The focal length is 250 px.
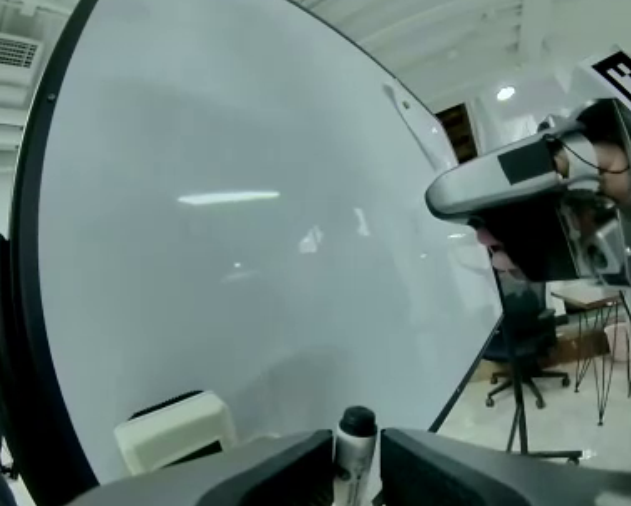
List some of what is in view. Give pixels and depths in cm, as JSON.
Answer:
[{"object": "marker", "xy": [344, 480], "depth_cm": 8.0}]

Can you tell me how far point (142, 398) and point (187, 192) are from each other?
0.486 feet

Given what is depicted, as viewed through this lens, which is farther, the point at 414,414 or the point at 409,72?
the point at 409,72

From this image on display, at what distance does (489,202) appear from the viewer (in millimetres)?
156

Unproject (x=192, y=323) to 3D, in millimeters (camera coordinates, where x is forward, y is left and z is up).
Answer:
(161, 85, -46)

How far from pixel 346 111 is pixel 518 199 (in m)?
0.339

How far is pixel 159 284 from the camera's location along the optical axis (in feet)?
0.512

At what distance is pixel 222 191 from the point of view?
212mm

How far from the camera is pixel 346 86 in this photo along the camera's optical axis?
440 millimetres

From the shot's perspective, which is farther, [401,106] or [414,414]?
[401,106]

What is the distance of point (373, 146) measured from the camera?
1.406 feet

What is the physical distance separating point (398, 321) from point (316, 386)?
6.33 inches

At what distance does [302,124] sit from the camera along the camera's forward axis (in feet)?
1.035

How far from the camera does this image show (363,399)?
232mm

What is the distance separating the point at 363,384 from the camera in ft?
0.787

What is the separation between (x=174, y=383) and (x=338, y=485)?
4.63 inches

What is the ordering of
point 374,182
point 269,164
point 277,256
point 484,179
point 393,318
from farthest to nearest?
point 374,182, point 393,318, point 269,164, point 277,256, point 484,179

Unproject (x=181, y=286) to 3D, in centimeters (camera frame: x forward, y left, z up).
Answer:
(16.5, 9.3, -2.1)
